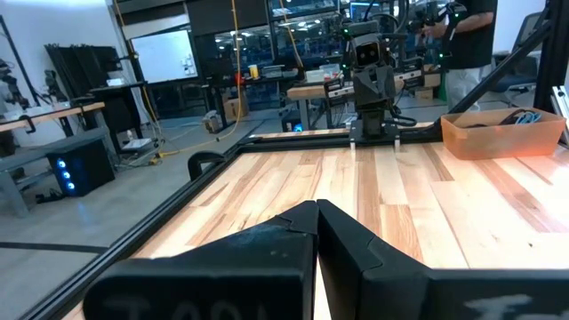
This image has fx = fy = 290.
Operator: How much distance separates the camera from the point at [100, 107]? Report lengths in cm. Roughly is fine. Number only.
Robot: 326
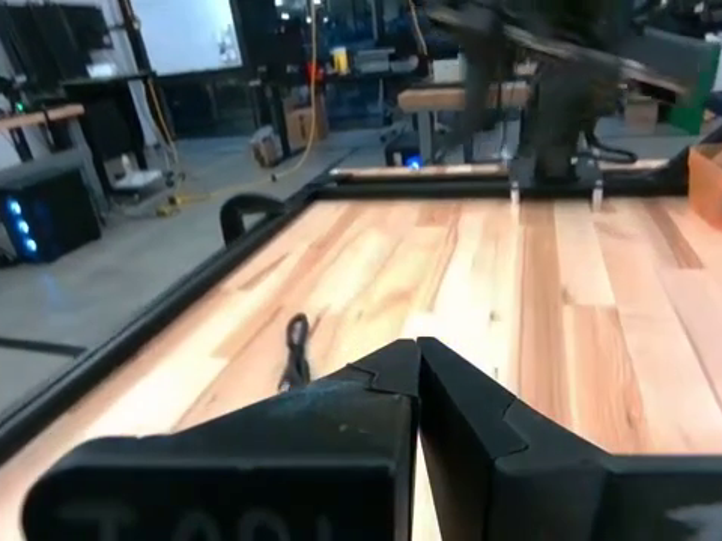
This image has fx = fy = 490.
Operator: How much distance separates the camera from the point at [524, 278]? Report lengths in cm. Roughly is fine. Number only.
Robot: 49
